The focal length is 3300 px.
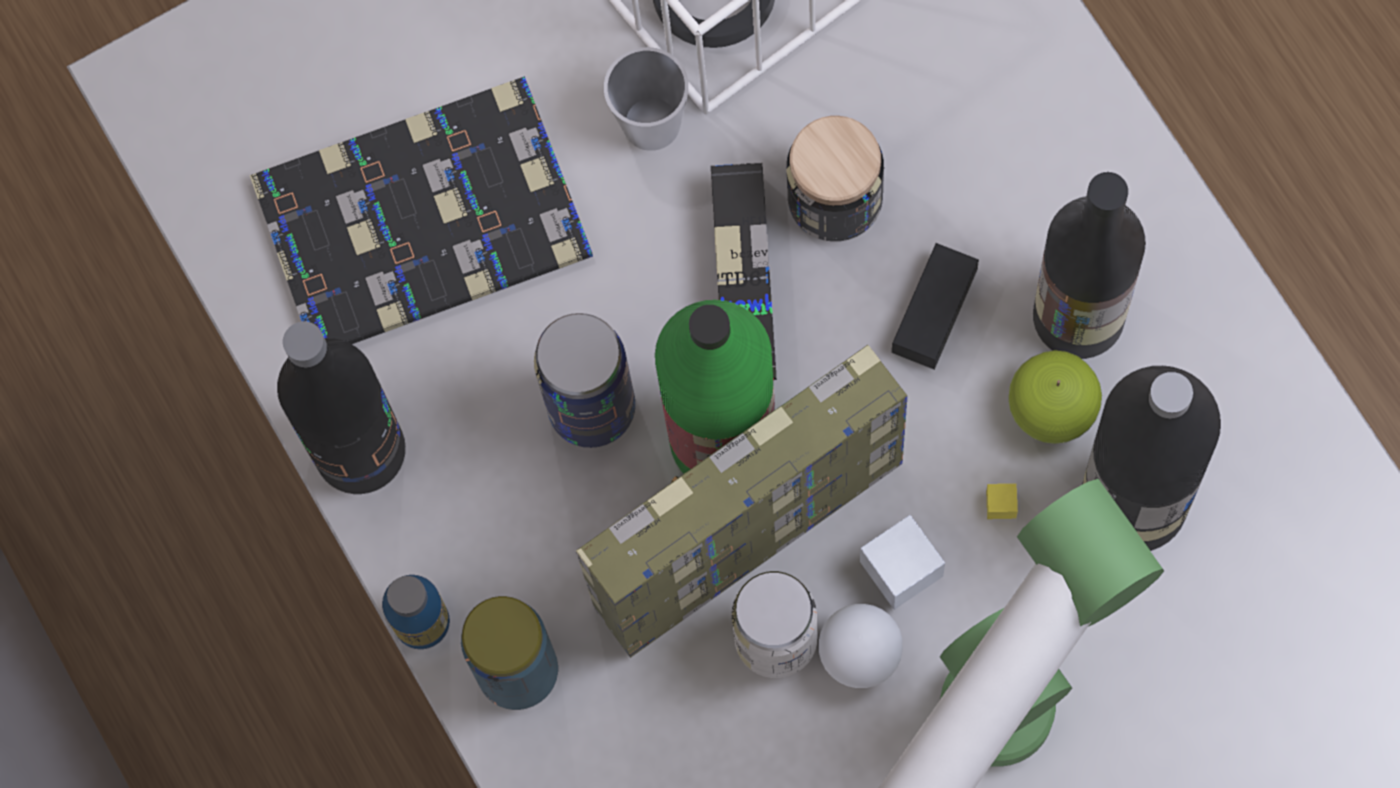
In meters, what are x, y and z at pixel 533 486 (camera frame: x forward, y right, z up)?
(2.690, -0.136, -0.075)

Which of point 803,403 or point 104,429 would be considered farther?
point 104,429

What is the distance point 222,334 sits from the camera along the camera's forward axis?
2737mm

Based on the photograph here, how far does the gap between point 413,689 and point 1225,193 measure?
0.999 metres

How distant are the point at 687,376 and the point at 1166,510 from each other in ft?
1.281

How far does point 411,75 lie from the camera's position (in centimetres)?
279.5

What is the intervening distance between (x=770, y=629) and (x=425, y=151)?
0.529 m

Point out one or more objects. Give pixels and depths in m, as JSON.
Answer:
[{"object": "bottle", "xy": [416, 611], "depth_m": 2.567}, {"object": "box", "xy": [935, 306], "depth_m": 2.691}]

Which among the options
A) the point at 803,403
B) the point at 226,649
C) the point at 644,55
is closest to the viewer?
the point at 803,403

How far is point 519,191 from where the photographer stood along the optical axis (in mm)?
2750

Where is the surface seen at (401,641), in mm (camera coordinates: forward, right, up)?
(2653, -240, -199)

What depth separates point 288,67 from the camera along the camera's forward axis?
280.2 centimetres

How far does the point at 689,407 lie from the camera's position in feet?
8.078

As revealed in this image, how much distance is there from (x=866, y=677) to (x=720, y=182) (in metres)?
0.433

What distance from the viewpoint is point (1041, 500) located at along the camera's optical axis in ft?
8.759

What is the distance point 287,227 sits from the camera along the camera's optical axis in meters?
2.749

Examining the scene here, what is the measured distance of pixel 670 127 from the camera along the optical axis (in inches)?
106.83

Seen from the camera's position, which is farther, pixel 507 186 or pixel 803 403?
pixel 507 186
